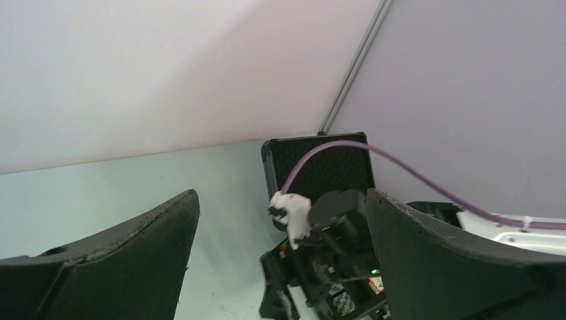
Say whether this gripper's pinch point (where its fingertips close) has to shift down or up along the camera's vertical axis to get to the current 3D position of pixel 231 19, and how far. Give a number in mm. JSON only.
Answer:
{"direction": "up", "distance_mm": 333}

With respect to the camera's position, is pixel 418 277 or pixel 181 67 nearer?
pixel 418 277

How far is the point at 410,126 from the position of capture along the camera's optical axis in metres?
0.866

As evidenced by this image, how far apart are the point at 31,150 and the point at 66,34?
0.859 ft

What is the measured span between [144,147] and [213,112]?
199mm

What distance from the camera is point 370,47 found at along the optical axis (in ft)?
3.031

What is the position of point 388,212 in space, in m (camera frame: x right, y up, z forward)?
(0.042, -0.021, 0.115)

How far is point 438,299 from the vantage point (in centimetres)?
7.9

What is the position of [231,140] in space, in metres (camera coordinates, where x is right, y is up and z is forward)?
(-0.166, 0.064, 0.889)

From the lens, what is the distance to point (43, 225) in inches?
20.70

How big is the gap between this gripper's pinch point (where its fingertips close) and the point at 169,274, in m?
0.064

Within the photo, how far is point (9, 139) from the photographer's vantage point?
549 mm

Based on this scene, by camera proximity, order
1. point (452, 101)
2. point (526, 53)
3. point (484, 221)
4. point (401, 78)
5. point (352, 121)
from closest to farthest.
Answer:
point (484, 221), point (526, 53), point (452, 101), point (401, 78), point (352, 121)

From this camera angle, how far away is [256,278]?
0.587 metres

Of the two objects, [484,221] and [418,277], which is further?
[484,221]

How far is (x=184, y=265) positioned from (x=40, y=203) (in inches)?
23.94

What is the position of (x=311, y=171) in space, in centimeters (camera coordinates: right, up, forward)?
(6.5, -2.4, 70.3)

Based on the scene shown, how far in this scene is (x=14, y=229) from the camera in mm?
505

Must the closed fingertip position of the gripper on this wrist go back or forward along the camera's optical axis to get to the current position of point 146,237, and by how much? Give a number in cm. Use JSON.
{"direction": "back", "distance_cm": 5.7}

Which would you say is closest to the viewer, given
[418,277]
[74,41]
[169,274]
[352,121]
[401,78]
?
[418,277]

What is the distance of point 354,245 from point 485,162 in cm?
59.8

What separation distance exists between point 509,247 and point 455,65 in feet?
2.685

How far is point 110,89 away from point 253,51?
0.335m

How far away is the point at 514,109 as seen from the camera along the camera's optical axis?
0.662 meters

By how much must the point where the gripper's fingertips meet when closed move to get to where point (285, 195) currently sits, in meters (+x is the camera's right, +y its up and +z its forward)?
(0.002, -0.031, 0.267)

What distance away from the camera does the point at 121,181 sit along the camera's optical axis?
65.5cm
